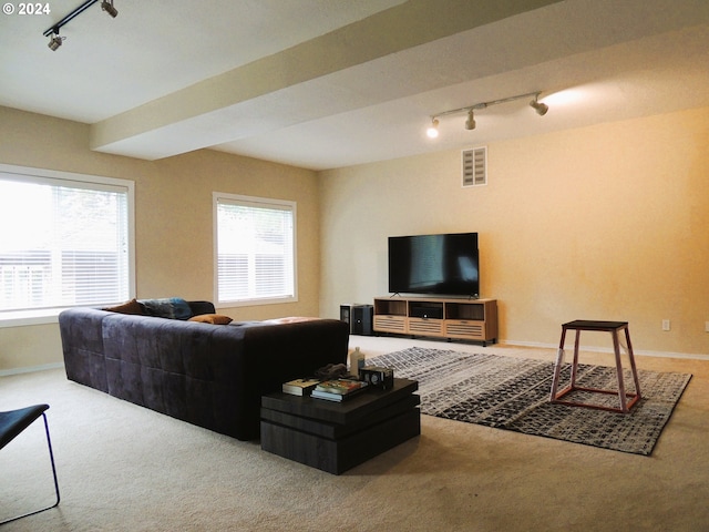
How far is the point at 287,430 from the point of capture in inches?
103

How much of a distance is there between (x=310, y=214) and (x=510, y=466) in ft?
20.4

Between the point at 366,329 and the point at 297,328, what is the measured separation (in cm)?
425

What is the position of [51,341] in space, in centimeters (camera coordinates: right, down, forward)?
(-317, 79, 522)

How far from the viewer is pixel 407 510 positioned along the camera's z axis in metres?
2.04

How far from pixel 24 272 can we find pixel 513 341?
5581 millimetres

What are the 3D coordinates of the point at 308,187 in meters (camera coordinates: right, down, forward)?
(-0.75, -1.28, 8.20)

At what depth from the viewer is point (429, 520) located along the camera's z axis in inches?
77.2

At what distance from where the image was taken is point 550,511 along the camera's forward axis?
6.63ft

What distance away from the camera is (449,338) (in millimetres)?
6555

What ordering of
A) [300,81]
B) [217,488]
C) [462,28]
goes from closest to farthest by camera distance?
[217,488] < [462,28] < [300,81]

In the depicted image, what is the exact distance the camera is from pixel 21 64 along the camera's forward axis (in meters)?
3.89

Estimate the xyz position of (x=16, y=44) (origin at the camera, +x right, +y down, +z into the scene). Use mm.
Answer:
(-2389, -1560, 3527)

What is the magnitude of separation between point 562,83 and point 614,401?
267 centimetres

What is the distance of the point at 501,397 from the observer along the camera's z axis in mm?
3746

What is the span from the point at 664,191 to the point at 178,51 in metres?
4.98

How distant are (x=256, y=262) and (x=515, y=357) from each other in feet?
12.9

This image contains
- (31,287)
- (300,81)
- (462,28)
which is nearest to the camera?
(462,28)

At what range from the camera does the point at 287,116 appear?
437 centimetres

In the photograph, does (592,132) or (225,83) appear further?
(592,132)

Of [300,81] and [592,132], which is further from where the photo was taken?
[592,132]

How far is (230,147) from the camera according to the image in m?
6.64

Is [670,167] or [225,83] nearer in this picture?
[225,83]
